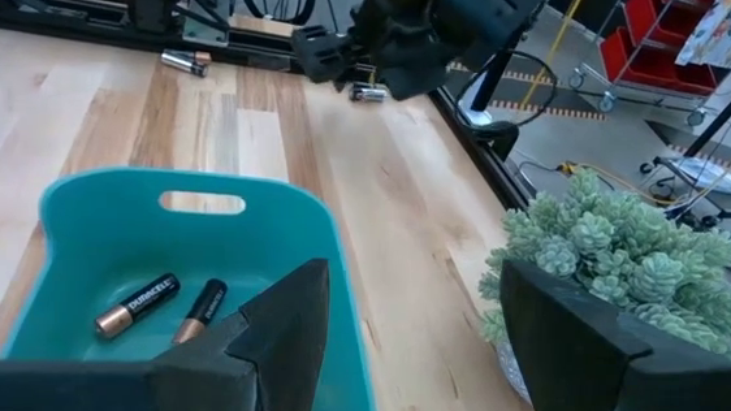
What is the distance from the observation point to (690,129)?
3681 mm

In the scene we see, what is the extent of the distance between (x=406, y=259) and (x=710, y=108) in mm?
4519

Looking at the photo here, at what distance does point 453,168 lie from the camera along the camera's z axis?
1.584 ft

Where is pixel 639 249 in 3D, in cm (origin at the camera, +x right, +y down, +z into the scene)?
(15.0, 2.4, 22.5)

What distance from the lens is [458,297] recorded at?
0.333m

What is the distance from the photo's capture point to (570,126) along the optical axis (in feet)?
10.141

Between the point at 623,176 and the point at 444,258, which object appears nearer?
the point at 444,258

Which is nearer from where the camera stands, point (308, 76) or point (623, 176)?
point (308, 76)

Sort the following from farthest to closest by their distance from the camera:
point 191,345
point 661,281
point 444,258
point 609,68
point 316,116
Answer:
1. point 609,68
2. point 316,116
3. point 444,258
4. point 661,281
5. point 191,345

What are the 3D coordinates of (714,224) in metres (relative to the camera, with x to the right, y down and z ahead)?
(2.059, 0.111, 2.418)

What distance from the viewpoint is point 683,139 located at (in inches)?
136.97

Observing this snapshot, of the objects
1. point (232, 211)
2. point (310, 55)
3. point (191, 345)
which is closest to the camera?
point (191, 345)

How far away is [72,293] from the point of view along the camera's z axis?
22.2 cm

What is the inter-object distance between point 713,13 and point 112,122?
4093 mm

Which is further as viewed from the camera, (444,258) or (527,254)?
(444,258)

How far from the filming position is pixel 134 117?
0.394 metres

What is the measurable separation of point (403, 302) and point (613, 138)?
3.449 metres

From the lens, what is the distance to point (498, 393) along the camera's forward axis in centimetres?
27.7

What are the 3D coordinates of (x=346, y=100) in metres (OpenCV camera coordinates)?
(-0.024, -0.133, 0.537)

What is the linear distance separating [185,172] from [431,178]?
27.5 cm

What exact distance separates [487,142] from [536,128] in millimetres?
2660

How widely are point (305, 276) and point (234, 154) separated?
32.5 centimetres

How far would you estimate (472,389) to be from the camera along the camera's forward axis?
27.5 cm
